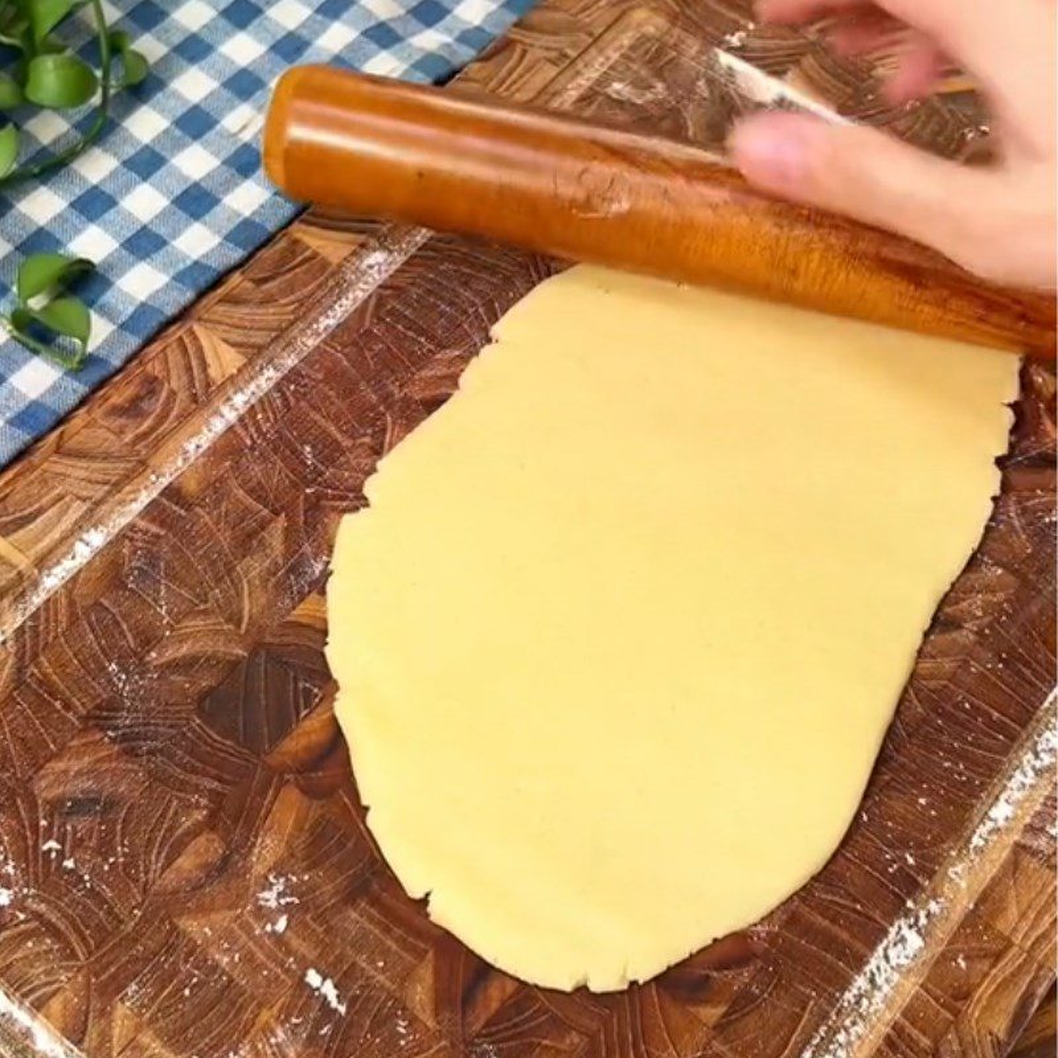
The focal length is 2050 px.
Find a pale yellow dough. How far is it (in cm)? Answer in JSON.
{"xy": [651, 611], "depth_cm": 58.9}
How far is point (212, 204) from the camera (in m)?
0.688
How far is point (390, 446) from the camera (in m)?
0.630
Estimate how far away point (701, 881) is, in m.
0.559
